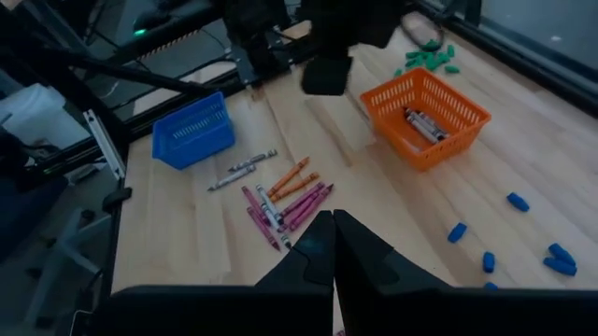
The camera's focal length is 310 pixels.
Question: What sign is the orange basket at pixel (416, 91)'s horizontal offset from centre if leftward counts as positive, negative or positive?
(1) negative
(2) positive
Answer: 1

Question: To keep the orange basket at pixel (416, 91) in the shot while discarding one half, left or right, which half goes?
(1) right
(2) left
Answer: 2

